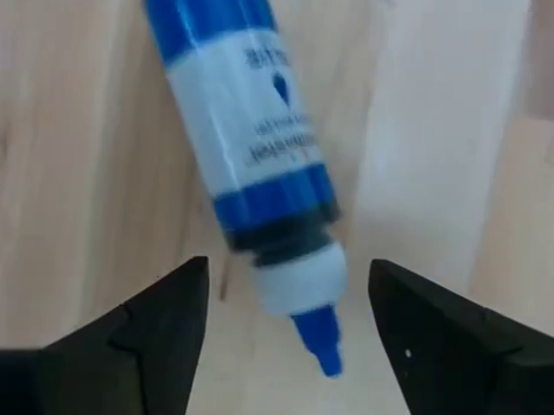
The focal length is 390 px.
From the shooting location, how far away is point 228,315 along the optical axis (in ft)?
0.44

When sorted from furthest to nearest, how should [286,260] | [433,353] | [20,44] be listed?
[20,44] → [286,260] → [433,353]

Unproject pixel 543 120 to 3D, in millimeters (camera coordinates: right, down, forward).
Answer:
(87, -29, 131)

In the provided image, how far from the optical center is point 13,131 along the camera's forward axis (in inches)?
5.12

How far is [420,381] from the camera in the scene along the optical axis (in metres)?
0.08

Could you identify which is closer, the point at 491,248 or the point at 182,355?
the point at 182,355

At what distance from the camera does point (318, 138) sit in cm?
13.1

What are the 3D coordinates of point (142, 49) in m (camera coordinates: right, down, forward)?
(-0.046, -0.054, 0.129)

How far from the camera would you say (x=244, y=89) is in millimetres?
94

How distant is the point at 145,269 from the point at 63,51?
0.265 ft

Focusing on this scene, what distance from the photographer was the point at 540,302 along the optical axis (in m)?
0.14

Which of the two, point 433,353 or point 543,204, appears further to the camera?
point 543,204

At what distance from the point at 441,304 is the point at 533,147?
0.274 ft

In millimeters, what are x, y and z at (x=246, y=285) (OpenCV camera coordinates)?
(-11, 27, 134)

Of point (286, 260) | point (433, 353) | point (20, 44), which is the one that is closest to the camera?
point (433, 353)

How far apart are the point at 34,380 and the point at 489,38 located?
0.15 m

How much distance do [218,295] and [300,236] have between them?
2.01 inches

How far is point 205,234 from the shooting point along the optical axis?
0.436 feet

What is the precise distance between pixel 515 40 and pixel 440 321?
0.342ft

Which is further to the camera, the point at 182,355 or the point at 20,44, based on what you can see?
the point at 20,44

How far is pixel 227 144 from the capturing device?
0.10 meters

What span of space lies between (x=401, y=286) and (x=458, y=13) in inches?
3.75

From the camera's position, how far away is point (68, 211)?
13.2 centimetres
